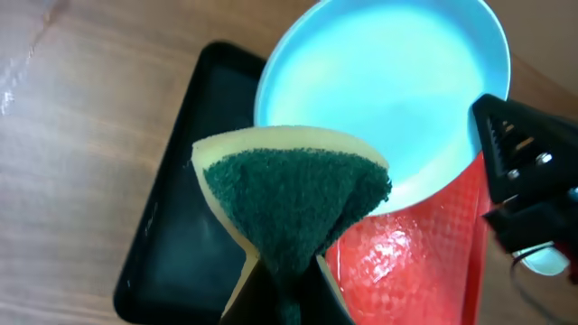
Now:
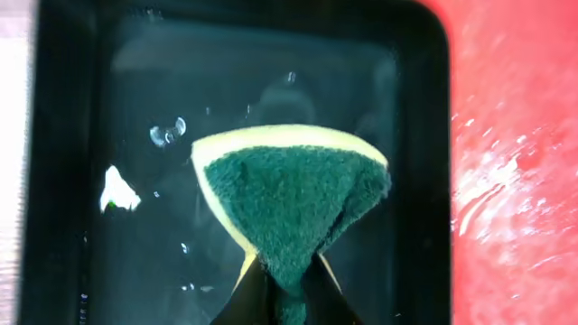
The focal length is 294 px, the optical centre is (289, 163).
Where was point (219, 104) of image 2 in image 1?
[248, 117]
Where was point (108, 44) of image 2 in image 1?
[205, 73]
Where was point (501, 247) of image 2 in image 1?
[364, 229]
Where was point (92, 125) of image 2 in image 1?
[188, 108]
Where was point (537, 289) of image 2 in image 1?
[377, 256]
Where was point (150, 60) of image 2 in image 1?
[221, 87]
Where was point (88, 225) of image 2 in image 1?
[172, 154]
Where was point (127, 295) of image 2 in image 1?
[179, 194]
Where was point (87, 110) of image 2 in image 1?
[190, 101]
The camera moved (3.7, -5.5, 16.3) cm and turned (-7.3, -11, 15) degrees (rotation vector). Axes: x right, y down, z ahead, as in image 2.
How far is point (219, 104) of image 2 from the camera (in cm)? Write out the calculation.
Match in image 1: (248, 117)
Lens distortion: small
Without the rotation = (248, 117) rotated by (7.3, 11, -15) degrees = (288, 84)
Parallax in x = 288 - 219 = 69 px
Pixels from centre = 288 - 289 = -1 px
Depth = (focal length * move right - pixels from centre * move ahead) / parallax = (294 * 3.7 - (-1) * 16.3) / 69 = (1087.8 - (-16.3)) / 69 = 1104.1 / 69 = 16.0 cm
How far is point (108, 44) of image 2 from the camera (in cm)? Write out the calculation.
Match in image 1: (205, 73)
Lens distortion: small
Without the rotation = (205, 73) rotated by (7.3, 11, -15) degrees = (236, 53)
Parallax in x = 236 - 108 = 128 px
Pixels from centre = 236 - 289 = -53 px
Depth = (focal length * move right - pixels from centre * move ahead) / parallax = (294 * 3.7 - (-53) * 16.3) / 128 = (1087.8 - (-863.9)) / 128 = 1951.7 / 128 = 15.2 cm
